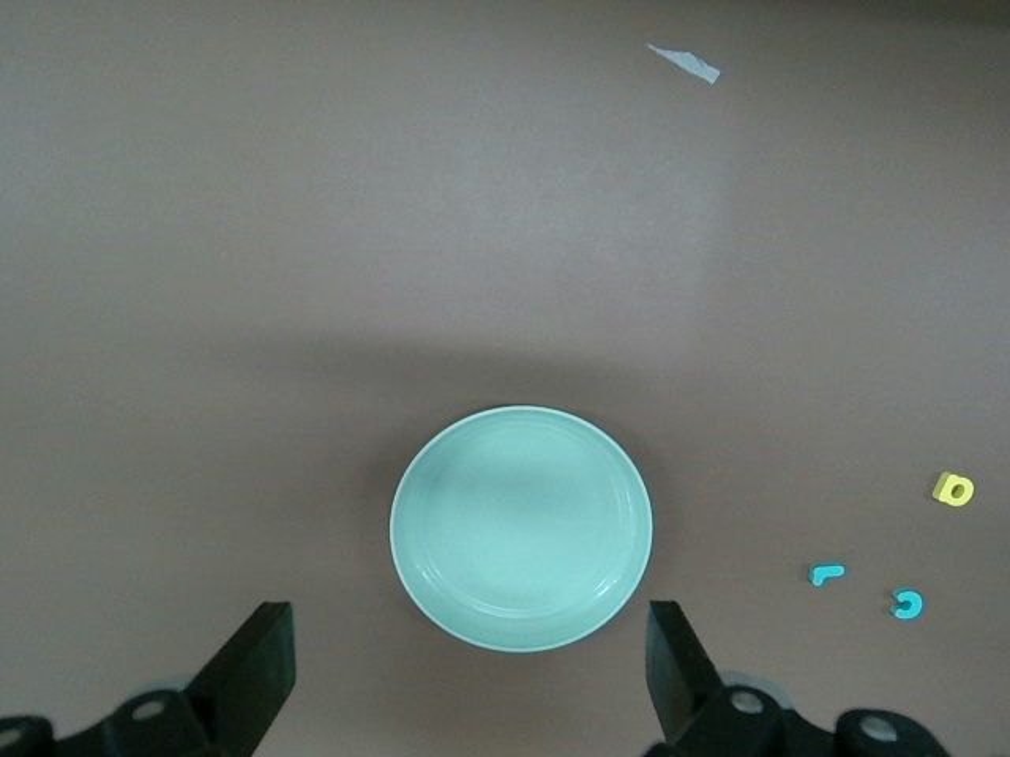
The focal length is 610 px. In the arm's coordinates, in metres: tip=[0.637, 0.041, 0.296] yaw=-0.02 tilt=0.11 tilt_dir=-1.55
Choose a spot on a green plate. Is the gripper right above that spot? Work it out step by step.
Green plate: pixel (521, 524)
Spot straight below the gripper: (494, 387)
Error right in the picture ≈ 0.019 m
Error up in the picture ≈ -0.109 m
Picture right, in the arm's axes = (cos(yaw), sin(yaw)) = (cos(-0.02), sin(-0.02)) = (1.000, -0.020)
Picture up, in the arm's axes = (-sin(yaw), cos(yaw)) = (0.020, 1.000)
Move = error right * picture right + error up * picture up = 0.019 * (1.000, -0.020) + (-0.109) * (0.020, 1.000) = (0.017, -0.109) m
New position = tip + move = (0.637, 0.041) + (0.017, -0.109) = (0.654, -0.068) m
Distance to move = sqrt(0.017^2 + (-0.109)^2) = 0.110 m
Lined up (within 0.02 m)? 0.110 >= 0.02, so no
